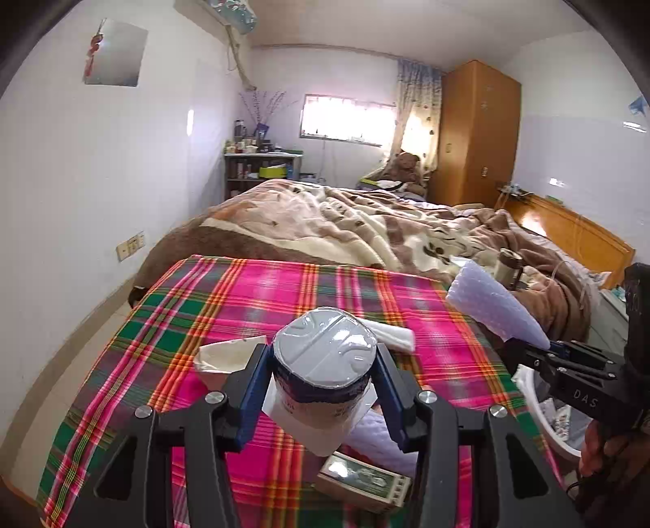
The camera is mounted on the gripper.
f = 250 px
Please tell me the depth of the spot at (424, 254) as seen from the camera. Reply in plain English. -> The spot at (424, 254) lies at roughly 785 millimetres from the camera.
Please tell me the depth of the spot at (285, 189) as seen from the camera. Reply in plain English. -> The spot at (285, 189) lies at roughly 1390 millimetres from the camera.
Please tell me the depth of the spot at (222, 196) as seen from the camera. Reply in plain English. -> The spot at (222, 196) lies at roughly 2172 millimetres from the camera.
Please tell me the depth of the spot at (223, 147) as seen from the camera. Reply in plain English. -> The spot at (223, 147) lies at roughly 1953 millimetres from the camera.
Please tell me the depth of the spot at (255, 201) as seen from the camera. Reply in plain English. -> The spot at (255, 201) lies at roughly 947 millimetres from the camera.
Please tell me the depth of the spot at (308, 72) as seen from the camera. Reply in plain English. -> The spot at (308, 72) lies at roughly 1922 millimetres from the camera.
